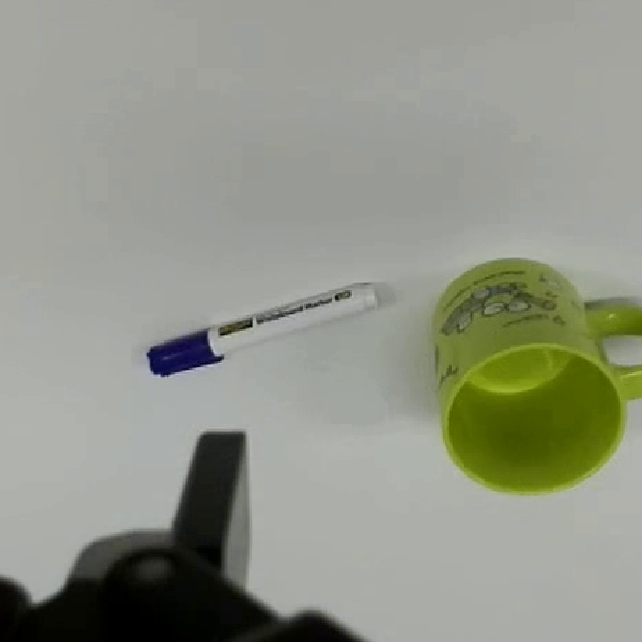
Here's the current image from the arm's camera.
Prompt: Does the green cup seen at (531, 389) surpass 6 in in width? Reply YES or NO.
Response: NO

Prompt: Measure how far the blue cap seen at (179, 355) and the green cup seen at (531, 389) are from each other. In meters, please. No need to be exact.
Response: 0.19 m

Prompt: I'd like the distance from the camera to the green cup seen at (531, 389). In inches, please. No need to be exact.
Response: 22 in

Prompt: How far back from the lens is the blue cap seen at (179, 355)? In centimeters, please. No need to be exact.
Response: 56 cm

